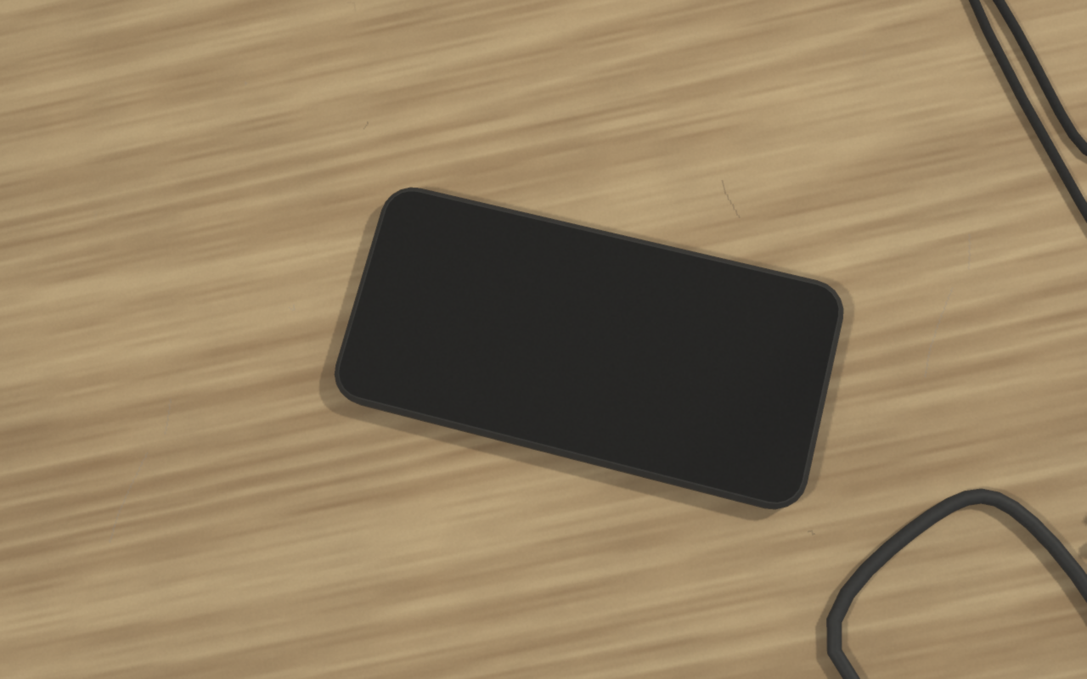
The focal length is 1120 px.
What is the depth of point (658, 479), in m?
0.356
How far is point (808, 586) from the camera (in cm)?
35.3
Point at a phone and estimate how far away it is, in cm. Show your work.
Location: (593, 346)
Opposite edges: (358, 286), (824, 402)
Size in pixels = √((824 − 358)² + (402 − 286)²) = 480 px
True size ≈ 15.6 cm
Depth = focal length × true size / size in pixels = 1120 × 15.6 / 480 = 36.4 cm
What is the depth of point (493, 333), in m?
0.367
